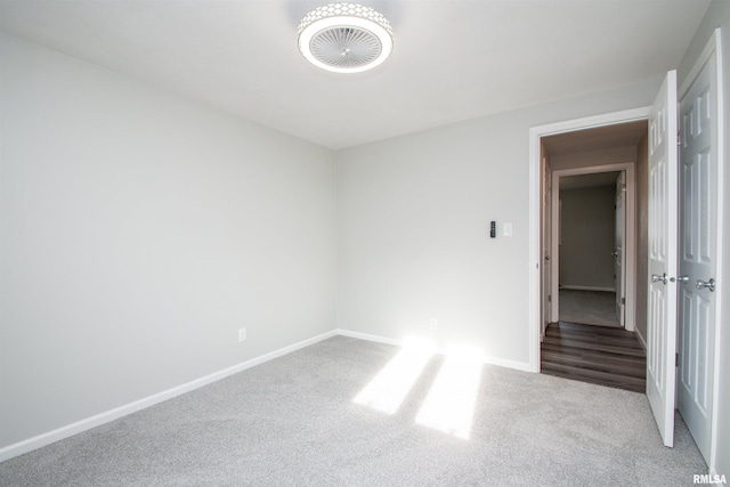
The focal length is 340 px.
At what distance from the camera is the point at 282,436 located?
2.03m

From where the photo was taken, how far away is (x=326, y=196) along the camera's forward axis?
13.5 feet

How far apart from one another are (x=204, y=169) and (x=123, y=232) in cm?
80

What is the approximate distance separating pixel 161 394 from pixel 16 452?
2.52 ft

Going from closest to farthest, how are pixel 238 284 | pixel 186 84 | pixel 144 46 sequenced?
pixel 144 46 → pixel 186 84 → pixel 238 284

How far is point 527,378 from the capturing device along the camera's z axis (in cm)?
283

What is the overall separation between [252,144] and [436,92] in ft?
5.75

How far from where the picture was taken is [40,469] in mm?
1767

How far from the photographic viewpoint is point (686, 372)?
81.0 inches

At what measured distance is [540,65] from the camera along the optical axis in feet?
7.43

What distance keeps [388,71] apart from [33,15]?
6.42 feet

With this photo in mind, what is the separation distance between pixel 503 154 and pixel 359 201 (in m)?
1.67

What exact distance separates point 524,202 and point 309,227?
2.25 meters

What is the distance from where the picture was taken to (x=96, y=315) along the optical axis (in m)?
2.20

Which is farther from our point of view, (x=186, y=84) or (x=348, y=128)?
(x=348, y=128)

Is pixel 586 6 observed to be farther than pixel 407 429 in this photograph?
No

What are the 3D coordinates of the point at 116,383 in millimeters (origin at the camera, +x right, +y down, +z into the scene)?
(-1696, 959, 2293)

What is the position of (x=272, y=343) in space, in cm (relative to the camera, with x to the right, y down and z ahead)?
(-94, 102, 340)

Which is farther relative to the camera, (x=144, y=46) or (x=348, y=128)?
(x=348, y=128)

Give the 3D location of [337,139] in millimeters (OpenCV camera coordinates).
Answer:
(-318, -1182, 3818)

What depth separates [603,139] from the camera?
3.88m

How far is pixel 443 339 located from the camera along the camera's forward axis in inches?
137

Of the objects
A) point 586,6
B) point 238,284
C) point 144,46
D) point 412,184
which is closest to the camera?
point 586,6
